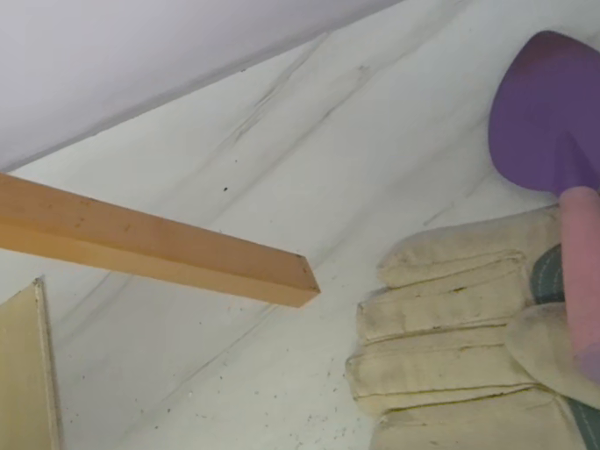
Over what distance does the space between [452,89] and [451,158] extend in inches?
2.08

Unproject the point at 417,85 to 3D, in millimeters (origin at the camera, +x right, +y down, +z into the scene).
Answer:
(75, -93, 474)

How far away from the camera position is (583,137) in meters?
0.404

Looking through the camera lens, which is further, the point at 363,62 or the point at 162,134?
the point at 162,134

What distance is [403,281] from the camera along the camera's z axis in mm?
392

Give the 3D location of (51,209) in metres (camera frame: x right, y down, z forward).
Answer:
(-0.079, -0.005, 0.176)

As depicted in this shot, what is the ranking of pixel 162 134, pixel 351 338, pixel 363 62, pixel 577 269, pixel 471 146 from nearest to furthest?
pixel 577 269 → pixel 351 338 → pixel 471 146 → pixel 363 62 → pixel 162 134

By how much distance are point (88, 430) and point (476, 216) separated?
30.3 centimetres

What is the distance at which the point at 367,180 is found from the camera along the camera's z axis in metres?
0.453

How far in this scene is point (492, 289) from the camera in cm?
37.3

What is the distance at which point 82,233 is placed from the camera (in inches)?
7.14

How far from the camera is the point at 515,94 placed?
0.432 meters

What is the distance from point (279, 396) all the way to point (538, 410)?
0.137 meters

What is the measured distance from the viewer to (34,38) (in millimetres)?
527

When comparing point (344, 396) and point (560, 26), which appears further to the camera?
point (560, 26)

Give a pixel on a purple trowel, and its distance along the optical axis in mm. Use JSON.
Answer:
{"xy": [570, 136], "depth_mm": 407}

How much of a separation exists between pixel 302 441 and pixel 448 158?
0.640 feet

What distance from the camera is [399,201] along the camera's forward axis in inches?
17.15
